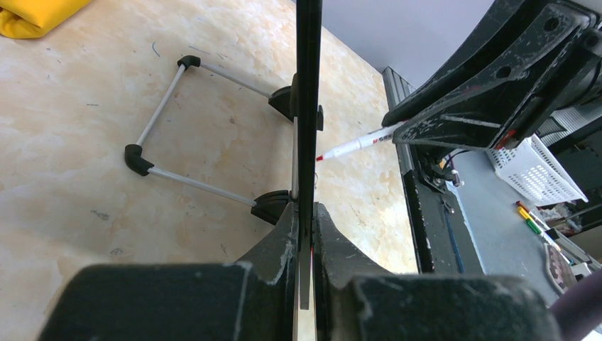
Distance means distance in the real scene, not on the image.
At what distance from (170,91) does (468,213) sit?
518 mm

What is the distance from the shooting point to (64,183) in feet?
0.614

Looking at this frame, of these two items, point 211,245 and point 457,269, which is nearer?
point 211,245

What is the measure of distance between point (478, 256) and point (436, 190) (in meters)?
0.114

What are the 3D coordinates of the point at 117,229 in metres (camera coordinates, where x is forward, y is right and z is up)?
(0.190, -0.118, -0.037)

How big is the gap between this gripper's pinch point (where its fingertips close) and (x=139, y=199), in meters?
0.130

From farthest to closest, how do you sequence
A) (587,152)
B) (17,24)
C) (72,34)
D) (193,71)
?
(587,152)
(193,71)
(72,34)
(17,24)

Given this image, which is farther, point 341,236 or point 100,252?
point 100,252

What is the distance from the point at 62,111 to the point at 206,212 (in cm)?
12.1

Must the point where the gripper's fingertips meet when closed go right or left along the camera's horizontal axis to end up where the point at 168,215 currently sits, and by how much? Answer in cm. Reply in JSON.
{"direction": "left", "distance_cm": 9.7}

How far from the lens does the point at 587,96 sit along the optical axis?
0.734ft

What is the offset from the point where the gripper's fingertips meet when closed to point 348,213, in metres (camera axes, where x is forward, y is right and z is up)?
(0.192, 0.047, -0.028)

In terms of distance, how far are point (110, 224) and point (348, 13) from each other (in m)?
0.684

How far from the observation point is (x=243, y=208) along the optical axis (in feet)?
0.849

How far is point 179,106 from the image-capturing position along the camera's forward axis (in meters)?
0.280

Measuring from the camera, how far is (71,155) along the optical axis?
199 mm

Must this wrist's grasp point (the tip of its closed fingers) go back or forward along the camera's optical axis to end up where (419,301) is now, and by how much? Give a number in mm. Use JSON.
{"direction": "back", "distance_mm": 115}

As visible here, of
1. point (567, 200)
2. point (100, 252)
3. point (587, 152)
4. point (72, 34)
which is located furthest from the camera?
point (587, 152)

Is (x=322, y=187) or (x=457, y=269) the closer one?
(x=322, y=187)

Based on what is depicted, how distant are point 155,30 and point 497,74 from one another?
32.1 centimetres

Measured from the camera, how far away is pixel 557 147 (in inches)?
196.53

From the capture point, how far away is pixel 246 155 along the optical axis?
298 mm

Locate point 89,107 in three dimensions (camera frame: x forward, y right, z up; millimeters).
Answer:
(226, -161, 47)

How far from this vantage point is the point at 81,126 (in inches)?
8.43

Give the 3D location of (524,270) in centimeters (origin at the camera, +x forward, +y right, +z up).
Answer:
(55.5, 39.9, -18.3)

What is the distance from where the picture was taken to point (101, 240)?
0.596ft

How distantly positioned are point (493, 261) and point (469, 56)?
16.19 inches
